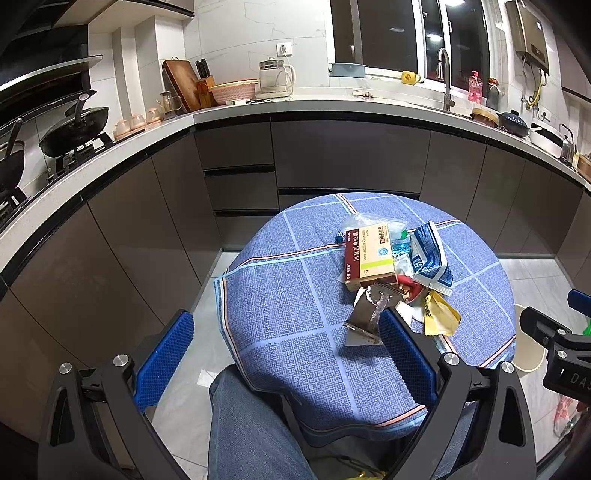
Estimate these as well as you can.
- point (142, 144) distance from viewpoint: 56 cm.
- closer to viewer point (186, 425) vs point (250, 202): Point (186, 425).
- point (398, 259) depth (from camera): 33 cm.
- point (368, 264) distance to camera: 32 cm.
- point (264, 84) vs point (235, 261) closest: Point (235, 261).
